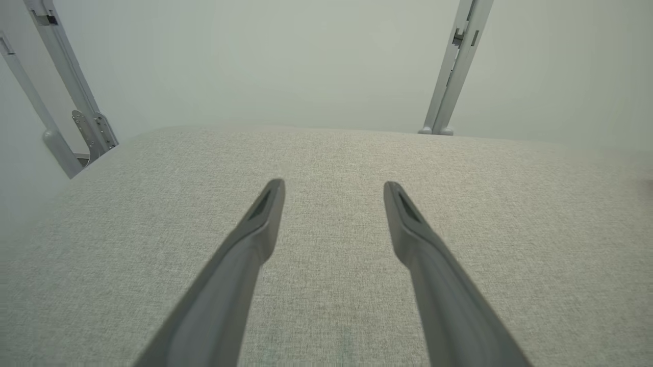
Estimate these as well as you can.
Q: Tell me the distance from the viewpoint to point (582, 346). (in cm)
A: 15.7 centimeters
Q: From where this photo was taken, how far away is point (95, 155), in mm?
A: 726 millimeters
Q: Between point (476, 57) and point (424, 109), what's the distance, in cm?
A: 17.0 centimeters
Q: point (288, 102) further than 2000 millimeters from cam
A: no
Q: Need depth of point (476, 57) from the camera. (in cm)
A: 60.5 centimeters
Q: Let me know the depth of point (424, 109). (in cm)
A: 68.3 centimeters
